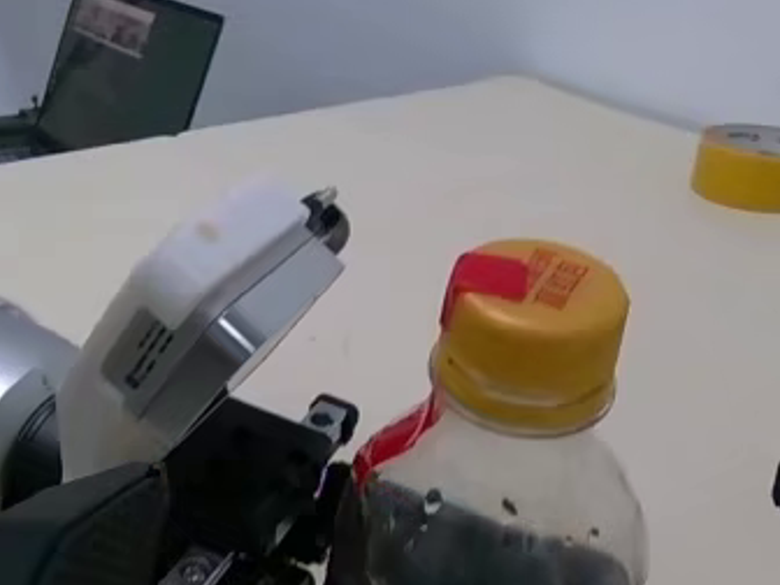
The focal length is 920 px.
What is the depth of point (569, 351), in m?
0.156
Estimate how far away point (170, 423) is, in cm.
18.3
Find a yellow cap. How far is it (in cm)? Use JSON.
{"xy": [530, 333], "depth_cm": 15.4}
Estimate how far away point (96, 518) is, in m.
0.081
